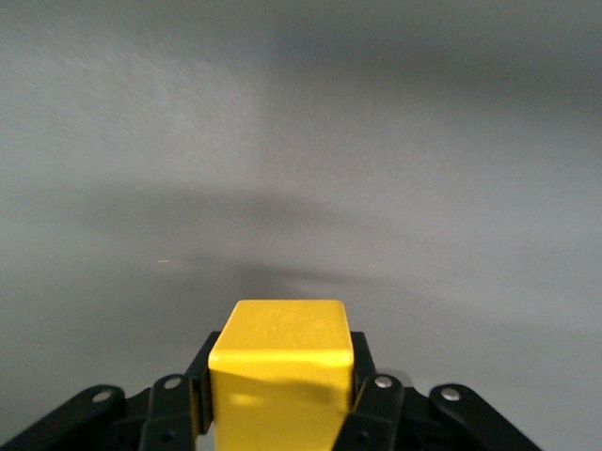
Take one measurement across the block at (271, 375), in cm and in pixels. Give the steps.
Real size ≈ 4.9 cm
Endpoints: (210, 375), (353, 375)
Size in pixels = 353 - 210 = 143 px
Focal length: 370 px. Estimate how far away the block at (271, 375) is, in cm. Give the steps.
Distance from the camera = focal length * real size / size in pixels = 370 * 4.9 / 143 = 12.7 cm
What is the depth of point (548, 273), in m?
0.24
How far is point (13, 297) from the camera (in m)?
0.26
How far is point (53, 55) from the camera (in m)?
0.22
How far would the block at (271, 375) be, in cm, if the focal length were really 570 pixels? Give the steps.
Distance from the camera = focal length * real size / size in pixels = 570 * 4.9 / 143 = 19.5 cm
